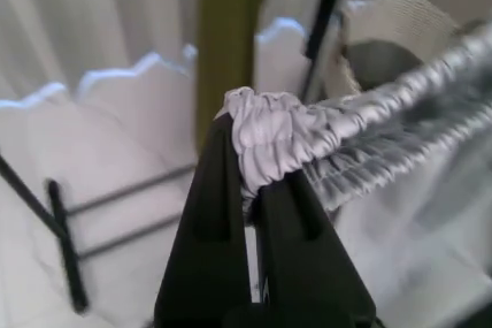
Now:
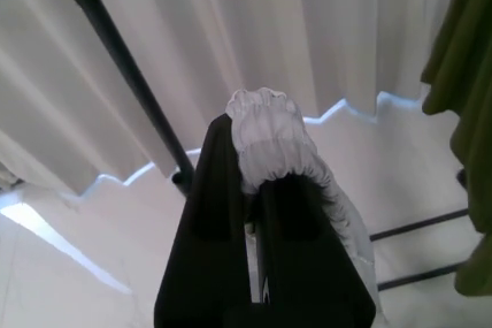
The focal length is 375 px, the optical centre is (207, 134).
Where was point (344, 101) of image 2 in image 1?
[155, 53]
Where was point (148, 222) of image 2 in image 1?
out of view
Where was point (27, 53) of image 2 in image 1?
out of view
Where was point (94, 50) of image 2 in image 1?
out of view
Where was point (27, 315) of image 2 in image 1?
out of view
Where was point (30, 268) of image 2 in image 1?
out of view
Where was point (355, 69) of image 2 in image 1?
[161, 17]
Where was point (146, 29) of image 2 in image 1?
out of view
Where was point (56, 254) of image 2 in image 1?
out of view
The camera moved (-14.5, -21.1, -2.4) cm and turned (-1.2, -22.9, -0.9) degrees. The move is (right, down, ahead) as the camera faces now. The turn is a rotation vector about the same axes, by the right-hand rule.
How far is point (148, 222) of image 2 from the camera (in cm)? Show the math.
Match in image 1: out of view, so can't triangulate
Depth ≈ 142.3 cm
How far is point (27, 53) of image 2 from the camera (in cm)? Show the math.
Match in image 1: out of view, so can't triangulate
Depth ≈ 106.6 cm
